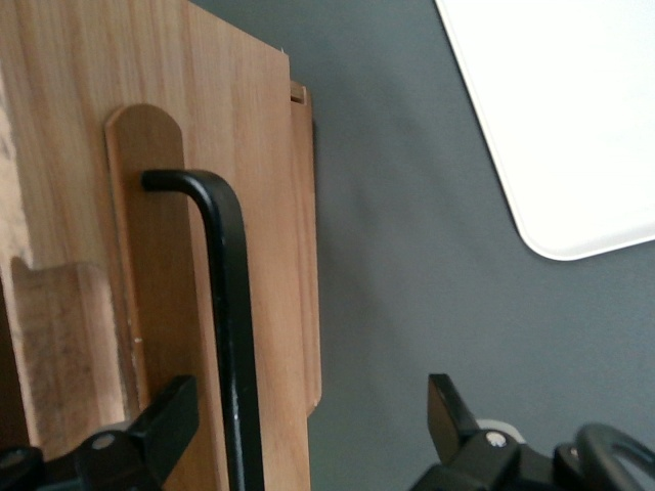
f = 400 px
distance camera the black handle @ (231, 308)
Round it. 13 cm
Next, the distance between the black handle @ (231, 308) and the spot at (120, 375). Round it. 4 cm
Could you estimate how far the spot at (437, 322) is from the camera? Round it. 39 cm
